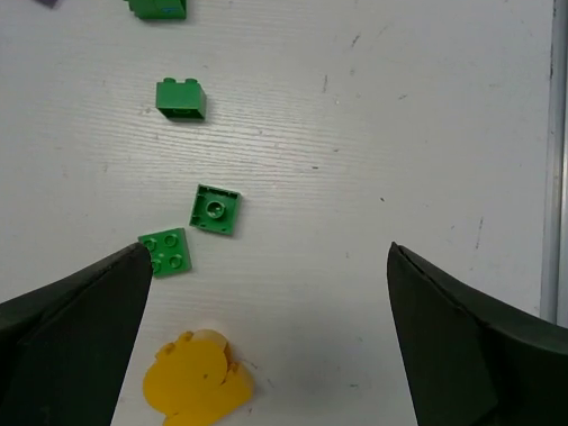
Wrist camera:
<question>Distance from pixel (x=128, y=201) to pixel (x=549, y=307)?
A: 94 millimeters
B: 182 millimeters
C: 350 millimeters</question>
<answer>C</answer>
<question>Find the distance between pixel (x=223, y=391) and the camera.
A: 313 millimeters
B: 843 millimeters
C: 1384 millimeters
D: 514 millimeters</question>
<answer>A</answer>
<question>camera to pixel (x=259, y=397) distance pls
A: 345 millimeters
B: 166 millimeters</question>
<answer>A</answer>
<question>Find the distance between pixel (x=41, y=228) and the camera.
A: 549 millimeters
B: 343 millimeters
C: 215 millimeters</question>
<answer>B</answer>
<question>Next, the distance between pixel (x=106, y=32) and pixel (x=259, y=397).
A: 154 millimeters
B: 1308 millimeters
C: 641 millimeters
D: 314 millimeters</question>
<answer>D</answer>
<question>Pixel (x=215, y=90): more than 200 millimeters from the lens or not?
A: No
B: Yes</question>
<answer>B</answer>
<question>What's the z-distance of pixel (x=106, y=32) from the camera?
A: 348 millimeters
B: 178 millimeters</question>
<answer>A</answer>
